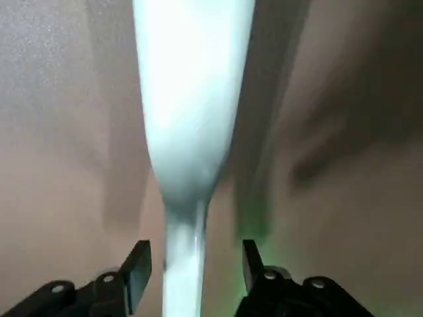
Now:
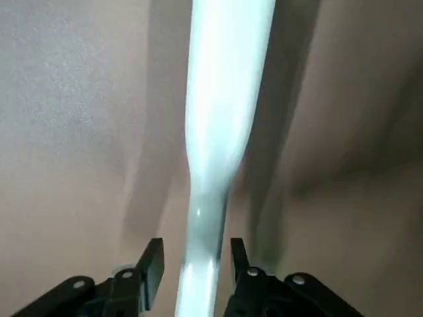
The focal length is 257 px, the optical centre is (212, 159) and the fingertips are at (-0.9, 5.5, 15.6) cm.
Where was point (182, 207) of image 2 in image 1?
[162, 199]
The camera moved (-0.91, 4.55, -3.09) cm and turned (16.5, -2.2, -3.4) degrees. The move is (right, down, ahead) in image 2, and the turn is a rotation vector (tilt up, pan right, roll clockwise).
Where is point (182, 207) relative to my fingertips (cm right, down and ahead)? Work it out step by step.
Match in image 1: (162, 199)
Lens distortion: small
Corrected for the turn = (162, 199) rotated by (-16.5, 2.2, 3.4) degrees = (163, 277)
Shift in y = 277 − 207 = 70 px
Pixels from centre = 277 − 159 = 118 px
Depth = (focal length × move down − pixels from centre × move ahead) ÷ shift = (257 × 4.55 − 118 × (-3.09)) ÷ 70 = (1169.35 − (-364.62)) ÷ 70 = 1533.97 ÷ 70 = 21.9 cm
Right of the camera = (x − centre x) × depth ÷ focal length = (182 − 212) × 21.9 ÷ 257 = -2.6 cm
Down from the camera = (y − centre y) × depth ÷ focal length = (207 − 159) × 21.9 ÷ 257 = 4.1 cm
Offset = (right, down, depth) − fingertips = (-2.6, 4.1, 21.9) − (-0.9, 5.5, 15.6) = (-1.7, -1.4, 6.3) cm
If I closed now, would that point be between the fingertips? no
